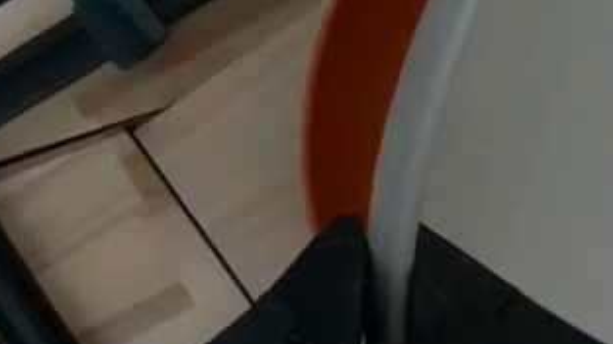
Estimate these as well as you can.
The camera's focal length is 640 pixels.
(1) what depth is the orange plate seen at 351,104 at
Solution: Along the camera's viewing axis, the orange plate seen at 351,104 is 16.6 centimetres out.
(2) Does the surface at 431,65 appear closer to the camera than the surface at 598,6 in this picture?
Solution: yes
(3) Measure the orange plate seen at 351,104 to the surface at 431,65, straight line.
Solution: The segment joining the orange plate seen at 351,104 and the surface at 431,65 has a length of 8.5 centimetres.
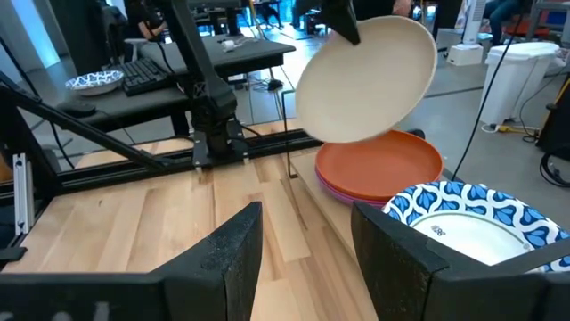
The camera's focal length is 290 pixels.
(4) what depth is the orange plate seen at 383,166 at
Solution: Along the camera's viewing axis, the orange plate seen at 383,166 is 48.5 centimetres out.
(5) Does the surface at 25,151 appear closer to the camera than the surface at 303,280 in this picture?
Solution: no
(6) Measure the surface at 67,198 to the orange plate seen at 383,166, straight line.
Solution: The segment joining the surface at 67,198 and the orange plate seen at 383,166 has a length of 63.2 centimetres.
